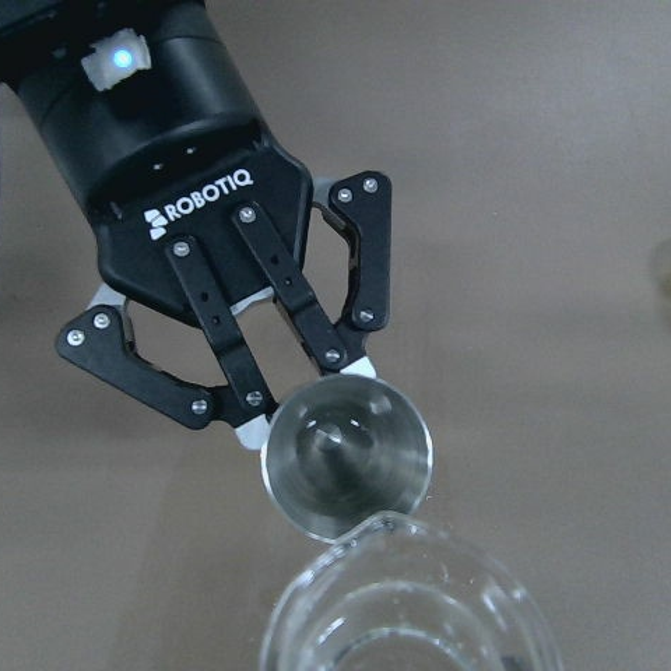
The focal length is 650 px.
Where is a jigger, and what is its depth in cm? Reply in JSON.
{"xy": [345, 455], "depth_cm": 20.7}
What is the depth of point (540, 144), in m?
0.532
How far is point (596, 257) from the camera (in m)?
0.495
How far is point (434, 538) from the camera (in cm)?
38.3
